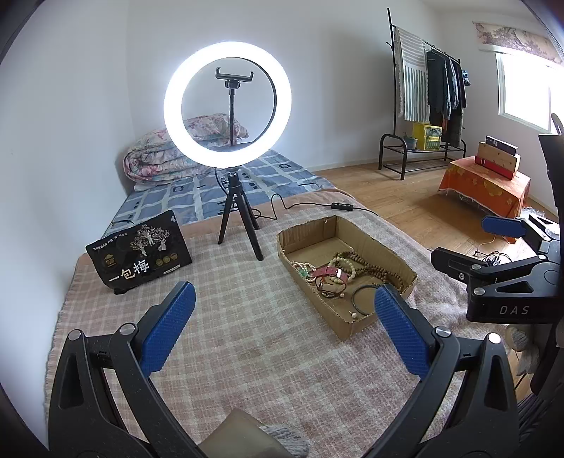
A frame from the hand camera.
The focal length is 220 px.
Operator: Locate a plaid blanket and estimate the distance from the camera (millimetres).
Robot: (x=246, y=316), 356 millimetres
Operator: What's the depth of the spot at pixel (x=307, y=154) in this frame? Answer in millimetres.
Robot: 1920 millimetres
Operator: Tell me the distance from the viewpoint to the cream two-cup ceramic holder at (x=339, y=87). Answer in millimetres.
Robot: cream two-cup ceramic holder not found
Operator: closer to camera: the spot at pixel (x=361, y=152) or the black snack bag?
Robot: the black snack bag
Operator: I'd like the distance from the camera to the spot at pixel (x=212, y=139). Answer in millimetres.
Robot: 1094 millimetres
